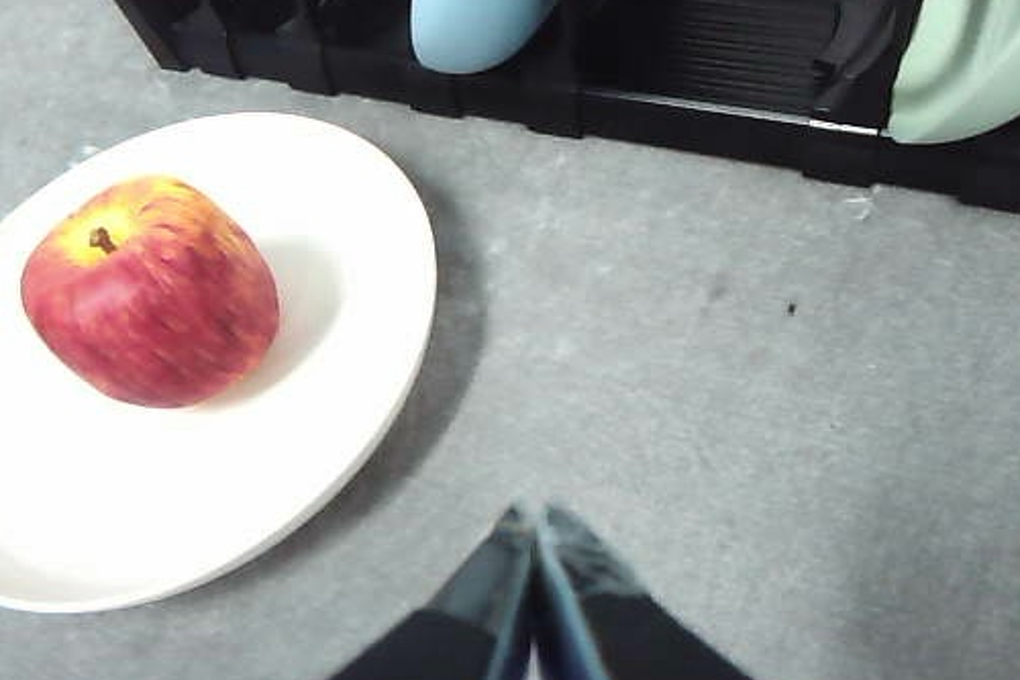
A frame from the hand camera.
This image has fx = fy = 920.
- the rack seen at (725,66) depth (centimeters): 36
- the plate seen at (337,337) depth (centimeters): 32
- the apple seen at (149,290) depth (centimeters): 27
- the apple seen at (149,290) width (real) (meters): 0.07
